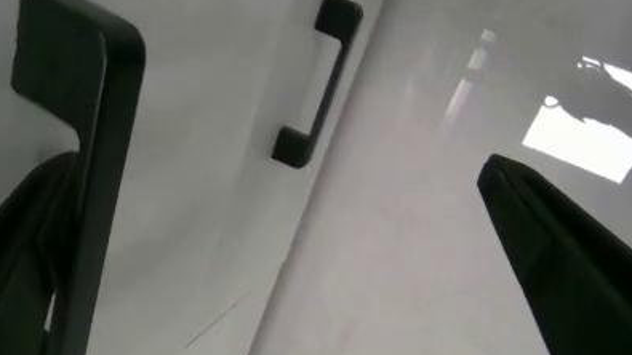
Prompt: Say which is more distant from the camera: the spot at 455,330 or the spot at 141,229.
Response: The spot at 455,330.

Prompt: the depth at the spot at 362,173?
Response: The depth is 53.4cm.

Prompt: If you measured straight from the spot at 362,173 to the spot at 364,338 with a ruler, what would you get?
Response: It comes to 18.6cm.

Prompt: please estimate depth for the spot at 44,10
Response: The spot at 44,10 sits about 11.1cm away.

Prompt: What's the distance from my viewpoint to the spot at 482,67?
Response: It's 47.5cm away.

